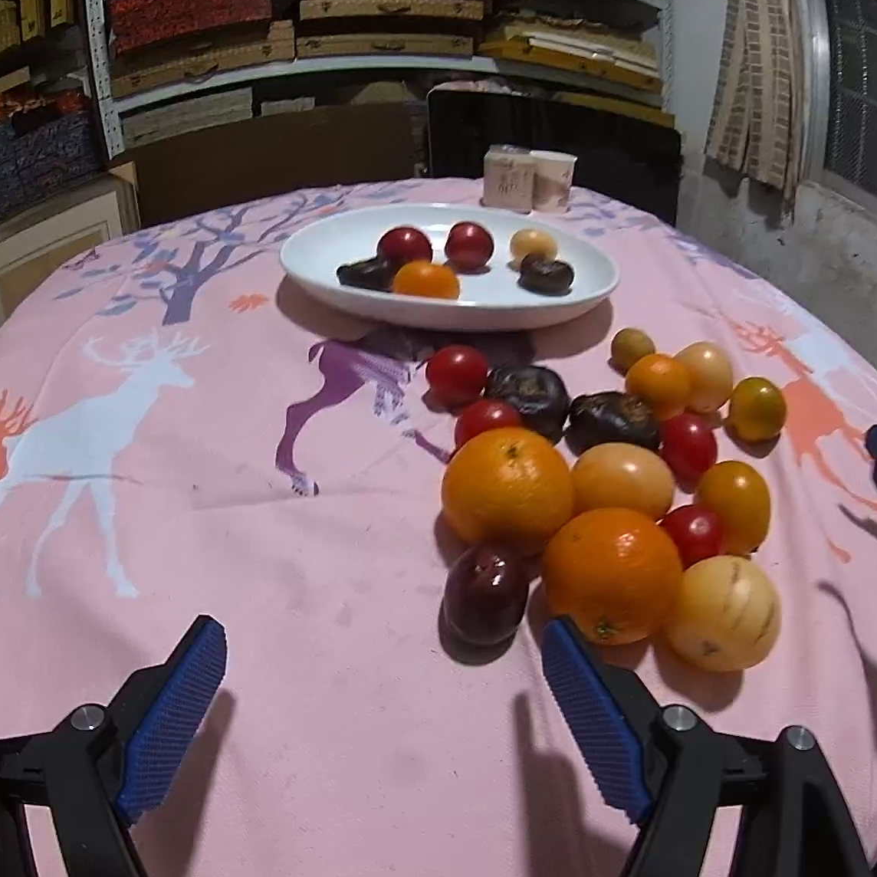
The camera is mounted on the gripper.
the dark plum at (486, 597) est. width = 2.5 centimetres
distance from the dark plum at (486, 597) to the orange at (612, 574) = 3.8 centimetres
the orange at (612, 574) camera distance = 11.9 centimetres
